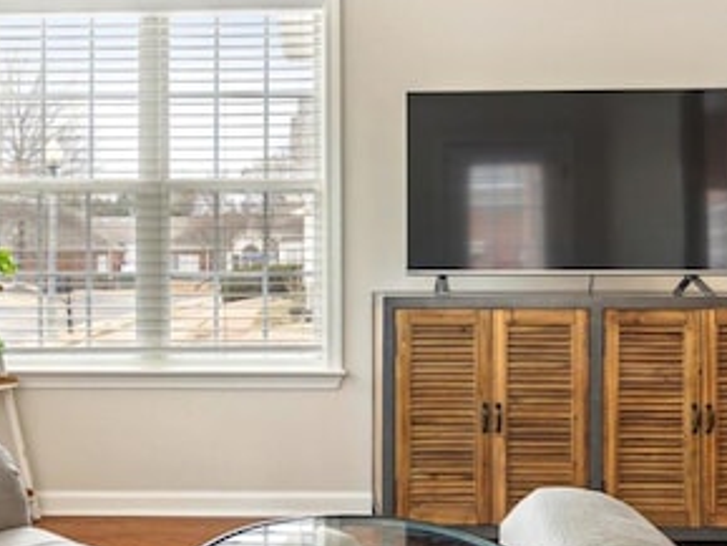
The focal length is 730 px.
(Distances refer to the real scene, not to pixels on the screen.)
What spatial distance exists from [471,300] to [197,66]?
1.53 metres

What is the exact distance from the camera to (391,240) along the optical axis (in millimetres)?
3074

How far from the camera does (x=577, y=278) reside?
3105 mm

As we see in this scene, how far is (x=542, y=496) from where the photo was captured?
1192mm

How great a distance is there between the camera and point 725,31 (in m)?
3.16

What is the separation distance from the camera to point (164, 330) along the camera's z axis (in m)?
3.08

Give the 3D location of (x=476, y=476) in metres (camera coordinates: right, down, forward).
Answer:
(0.39, 0.73, 2.63)

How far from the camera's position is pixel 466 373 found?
2.63 meters

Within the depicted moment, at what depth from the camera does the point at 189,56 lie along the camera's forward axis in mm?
3053

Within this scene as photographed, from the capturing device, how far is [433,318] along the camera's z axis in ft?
8.61

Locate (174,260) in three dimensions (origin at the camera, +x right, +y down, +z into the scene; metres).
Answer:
(-0.83, -0.05, 3.08)

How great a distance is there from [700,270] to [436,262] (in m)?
0.98

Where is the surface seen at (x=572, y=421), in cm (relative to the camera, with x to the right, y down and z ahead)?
(73, 53, 265)

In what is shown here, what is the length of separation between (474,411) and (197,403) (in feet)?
3.83

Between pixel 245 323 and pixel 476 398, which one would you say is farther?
pixel 245 323

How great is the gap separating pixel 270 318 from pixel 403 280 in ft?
1.95

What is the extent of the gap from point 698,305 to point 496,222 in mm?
755

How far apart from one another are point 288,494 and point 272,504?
0.08 m

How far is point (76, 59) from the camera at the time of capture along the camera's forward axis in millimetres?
3017
